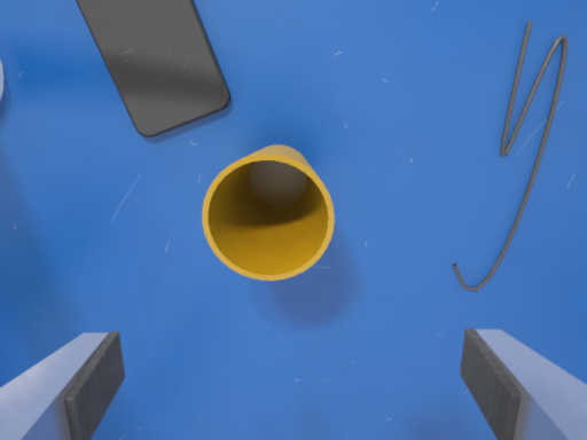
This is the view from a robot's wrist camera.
**Question:** If you measured from the camera, would the spot at pixel (213, 272) or the spot at pixel (523, 21) be closer?
**Answer:** The spot at pixel (523, 21).

**Question:** Checking: how far is the cup near (268, 214) from my camera right now, in metres?
**Answer:** Around 0.313m.

**Question:** Report the point-to-point distance between the spot at pixel (475, 36) and the spot at pixel (341, 142). Use metres.
**Answer:** Around 0.109m.

**Question:** Straight-line distance, the cup near (268, 214) to the spot at pixel (392, 179), in metres?
**Answer:** Around 0.092m.

**Question:** Distance of the phone near (157, 61) from the lens, in metres?
**Answer:** Around 0.298m.

